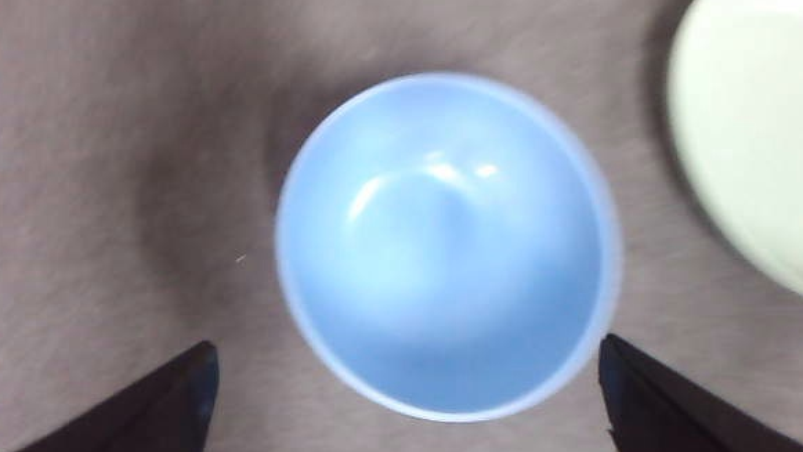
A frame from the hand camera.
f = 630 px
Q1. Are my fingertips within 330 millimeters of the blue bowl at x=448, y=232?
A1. Yep

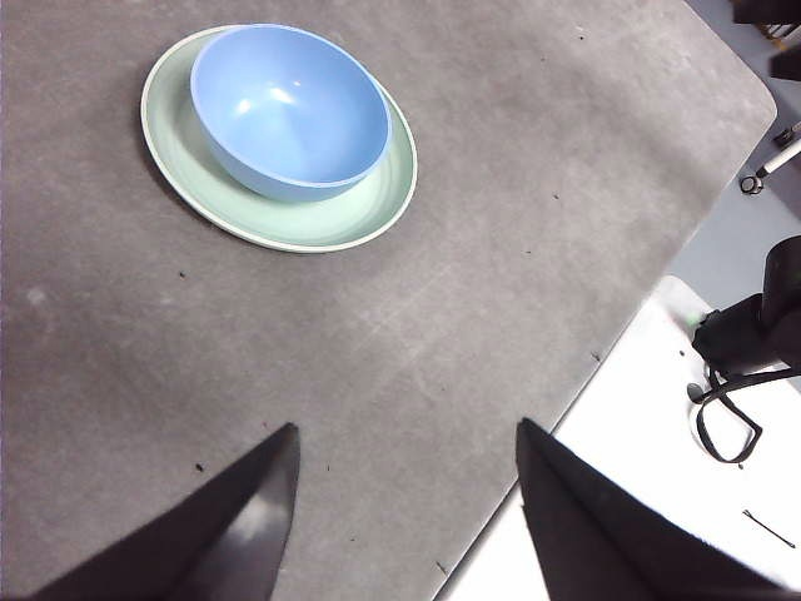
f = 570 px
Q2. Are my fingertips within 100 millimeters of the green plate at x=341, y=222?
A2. Nope

